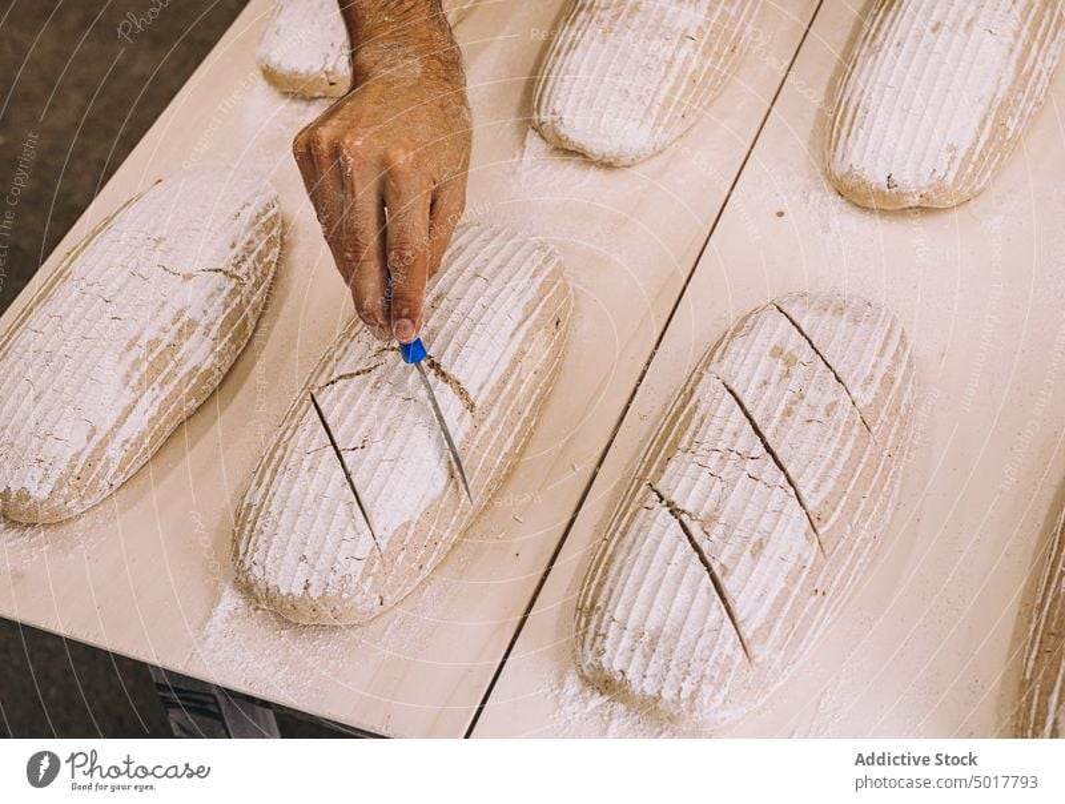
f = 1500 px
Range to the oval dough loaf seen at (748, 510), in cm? 83.3
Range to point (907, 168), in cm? 92.5
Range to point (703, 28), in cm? 99.6
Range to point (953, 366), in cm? 90.1
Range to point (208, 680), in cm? 87.9
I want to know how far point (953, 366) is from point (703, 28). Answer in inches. 11.1
